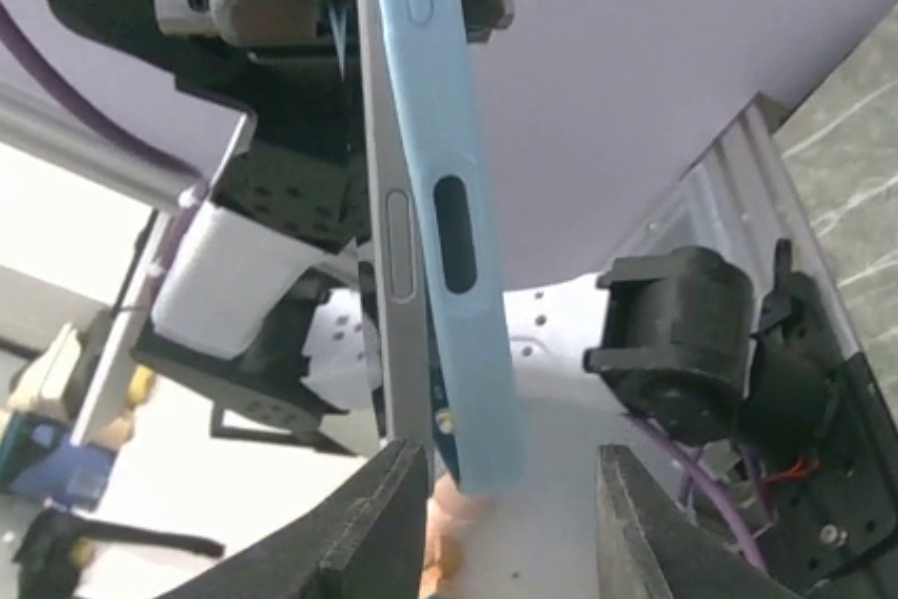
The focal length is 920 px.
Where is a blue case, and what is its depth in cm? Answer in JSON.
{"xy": [485, 452], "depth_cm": 15.3}
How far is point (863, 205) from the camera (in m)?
0.573
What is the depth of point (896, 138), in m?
0.569
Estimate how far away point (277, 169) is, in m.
0.329
